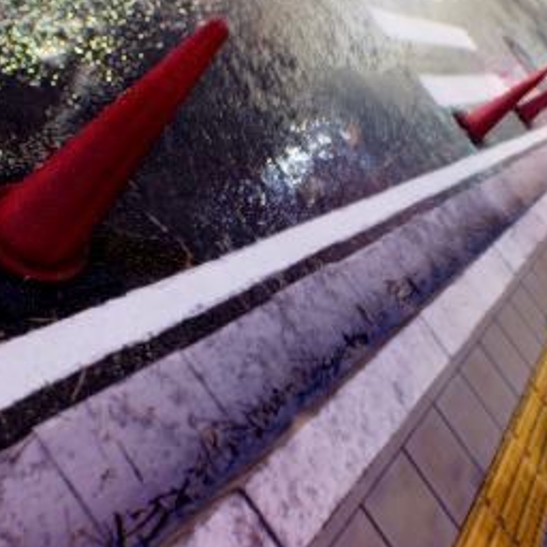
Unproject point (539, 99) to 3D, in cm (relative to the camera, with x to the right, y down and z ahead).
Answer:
(312, -203, 767)

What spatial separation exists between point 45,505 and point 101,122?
2.83 ft

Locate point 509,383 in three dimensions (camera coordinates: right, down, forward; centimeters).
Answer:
(109, 50, 307)

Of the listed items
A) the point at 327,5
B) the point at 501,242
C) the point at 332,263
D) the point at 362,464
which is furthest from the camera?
the point at 327,5

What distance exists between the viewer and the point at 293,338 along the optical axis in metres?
2.48

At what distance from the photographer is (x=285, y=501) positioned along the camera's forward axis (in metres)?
1.75

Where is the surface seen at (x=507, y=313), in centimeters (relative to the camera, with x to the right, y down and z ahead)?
(125, 21, 353)

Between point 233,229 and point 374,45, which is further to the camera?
point 374,45

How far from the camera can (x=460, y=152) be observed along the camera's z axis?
5313 mm

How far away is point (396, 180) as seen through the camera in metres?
4.05

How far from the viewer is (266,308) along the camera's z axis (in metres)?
2.48

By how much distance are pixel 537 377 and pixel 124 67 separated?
2378mm

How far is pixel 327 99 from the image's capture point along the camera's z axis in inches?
157

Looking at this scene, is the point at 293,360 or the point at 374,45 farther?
the point at 374,45

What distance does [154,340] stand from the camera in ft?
6.73

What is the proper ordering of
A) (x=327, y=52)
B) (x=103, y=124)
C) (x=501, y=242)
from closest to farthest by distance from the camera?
(x=103, y=124)
(x=501, y=242)
(x=327, y=52)

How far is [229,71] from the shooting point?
3319 millimetres

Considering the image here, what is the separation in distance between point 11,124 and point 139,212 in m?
0.46

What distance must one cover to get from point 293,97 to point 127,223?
174 centimetres

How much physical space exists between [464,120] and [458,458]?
13.2 ft

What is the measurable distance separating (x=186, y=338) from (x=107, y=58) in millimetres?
1212

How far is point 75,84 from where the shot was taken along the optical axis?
2453mm

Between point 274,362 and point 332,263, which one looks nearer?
point 274,362
